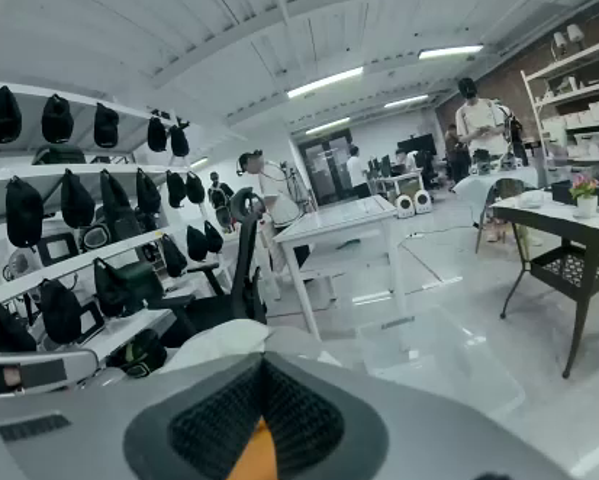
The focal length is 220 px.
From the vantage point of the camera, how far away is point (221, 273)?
5.778 ft

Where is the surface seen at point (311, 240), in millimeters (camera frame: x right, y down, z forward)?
(57, 0, 1066)

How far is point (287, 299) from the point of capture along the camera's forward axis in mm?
2157

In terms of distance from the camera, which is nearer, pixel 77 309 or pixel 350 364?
pixel 77 309

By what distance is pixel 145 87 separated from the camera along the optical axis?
6.203 ft

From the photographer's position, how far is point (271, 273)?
2270 mm

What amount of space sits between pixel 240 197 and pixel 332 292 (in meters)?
1.234

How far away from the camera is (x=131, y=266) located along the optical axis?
103.4 centimetres

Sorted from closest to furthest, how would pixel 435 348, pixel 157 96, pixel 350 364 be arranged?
pixel 435 348 < pixel 350 364 < pixel 157 96

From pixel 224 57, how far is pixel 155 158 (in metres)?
1.649

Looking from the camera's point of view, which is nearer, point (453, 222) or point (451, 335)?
point (451, 335)

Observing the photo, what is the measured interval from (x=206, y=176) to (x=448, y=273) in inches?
209.81

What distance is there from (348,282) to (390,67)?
389.1 cm

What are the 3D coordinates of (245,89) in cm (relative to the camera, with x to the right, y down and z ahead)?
(-81.4, -251.6, 314.9)

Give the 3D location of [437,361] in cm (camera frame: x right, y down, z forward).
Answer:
(72.0, 60.5, 96.1)

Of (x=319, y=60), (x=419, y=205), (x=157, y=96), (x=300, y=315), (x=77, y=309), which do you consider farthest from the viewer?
(x=419, y=205)

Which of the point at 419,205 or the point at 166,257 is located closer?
the point at 166,257

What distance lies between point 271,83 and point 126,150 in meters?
2.759

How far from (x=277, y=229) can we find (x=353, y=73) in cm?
268.4

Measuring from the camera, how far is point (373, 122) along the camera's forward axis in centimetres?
515.8

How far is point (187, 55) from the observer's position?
1846 mm

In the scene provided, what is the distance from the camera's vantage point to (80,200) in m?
0.633

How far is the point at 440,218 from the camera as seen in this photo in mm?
3310
